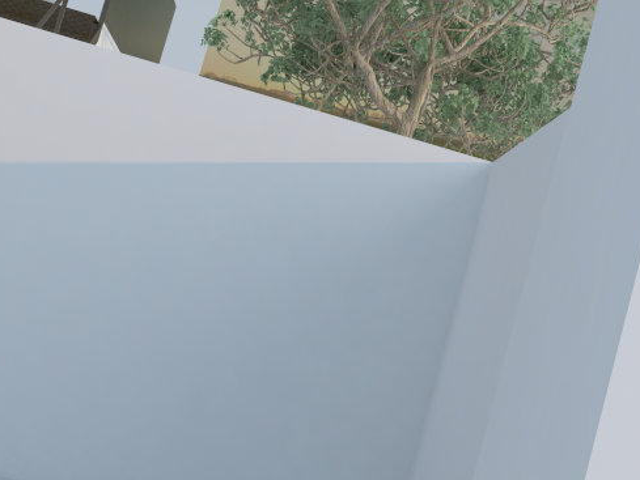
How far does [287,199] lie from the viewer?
20.1ft

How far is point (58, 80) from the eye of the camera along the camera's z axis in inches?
241

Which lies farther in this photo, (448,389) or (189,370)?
(189,370)

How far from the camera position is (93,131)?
6111 millimetres

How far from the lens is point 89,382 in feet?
19.8

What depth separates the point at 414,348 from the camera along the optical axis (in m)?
6.10

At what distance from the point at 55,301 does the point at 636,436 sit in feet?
14.4

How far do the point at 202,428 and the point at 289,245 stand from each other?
105 centimetres

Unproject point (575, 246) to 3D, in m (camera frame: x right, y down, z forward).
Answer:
(0.59, 0.02, 2.63)

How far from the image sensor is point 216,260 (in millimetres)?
6093

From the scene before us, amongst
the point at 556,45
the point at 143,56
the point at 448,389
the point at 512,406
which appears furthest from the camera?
the point at 556,45

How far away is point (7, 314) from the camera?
6028 millimetres

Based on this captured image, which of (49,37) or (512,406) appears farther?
(49,37)

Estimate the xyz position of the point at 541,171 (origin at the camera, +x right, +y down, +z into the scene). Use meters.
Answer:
(0.93, -0.29, 4.80)

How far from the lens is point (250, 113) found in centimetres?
616

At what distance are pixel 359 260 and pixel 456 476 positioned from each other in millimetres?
1636

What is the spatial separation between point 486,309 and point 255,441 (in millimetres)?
1564

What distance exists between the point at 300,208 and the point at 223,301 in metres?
0.63

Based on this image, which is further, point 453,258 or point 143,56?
point 143,56

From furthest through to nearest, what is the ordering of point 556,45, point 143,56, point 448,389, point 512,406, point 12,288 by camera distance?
point 556,45, point 143,56, point 12,288, point 448,389, point 512,406

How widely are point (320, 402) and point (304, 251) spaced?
2.60 feet

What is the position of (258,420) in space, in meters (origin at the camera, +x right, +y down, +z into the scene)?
(-0.31, 0.94, 6.04)

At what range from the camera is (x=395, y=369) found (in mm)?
6093
